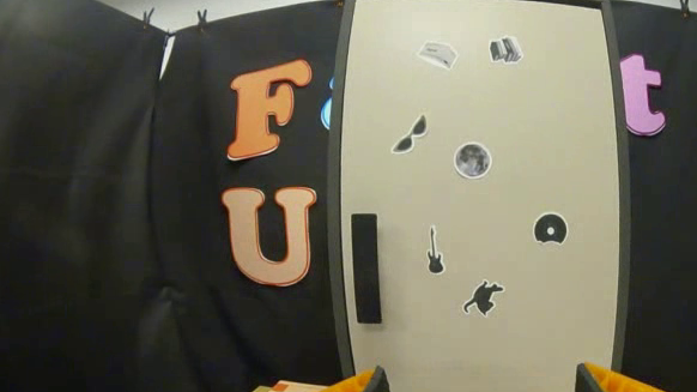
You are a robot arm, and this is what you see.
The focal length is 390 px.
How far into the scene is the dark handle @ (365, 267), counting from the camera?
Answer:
roughly 37.4 cm
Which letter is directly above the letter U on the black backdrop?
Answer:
The orange letter F is directly above the U.
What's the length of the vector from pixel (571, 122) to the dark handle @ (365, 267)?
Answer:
roughly 26.7 cm
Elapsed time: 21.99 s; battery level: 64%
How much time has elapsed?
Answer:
21.99 s
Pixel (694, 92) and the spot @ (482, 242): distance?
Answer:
roughly 96.7 cm
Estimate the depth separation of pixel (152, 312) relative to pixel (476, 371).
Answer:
roughly 64.2 cm
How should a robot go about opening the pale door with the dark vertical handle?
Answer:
It should grip the dark handle firmly and pull gently, leaving room for the door to swing.
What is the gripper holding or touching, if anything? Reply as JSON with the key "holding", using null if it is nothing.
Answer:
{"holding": null}
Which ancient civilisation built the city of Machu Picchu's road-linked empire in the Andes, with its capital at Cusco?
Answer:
The Inca built that empire, with Cusco as its capital.
